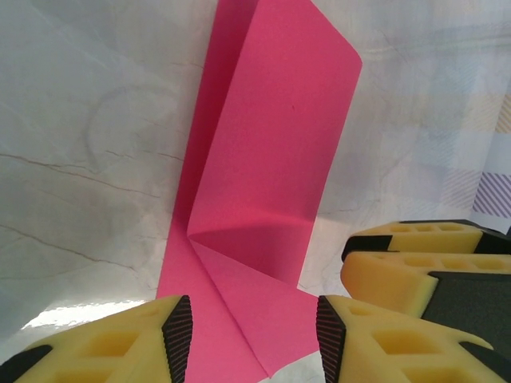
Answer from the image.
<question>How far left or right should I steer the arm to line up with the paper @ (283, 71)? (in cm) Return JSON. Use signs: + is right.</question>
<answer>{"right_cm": 1.4}</answer>
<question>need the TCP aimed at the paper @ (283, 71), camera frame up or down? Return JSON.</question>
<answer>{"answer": "up"}</answer>
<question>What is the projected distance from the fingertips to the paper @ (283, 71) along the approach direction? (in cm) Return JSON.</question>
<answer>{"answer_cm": 8.6}</answer>
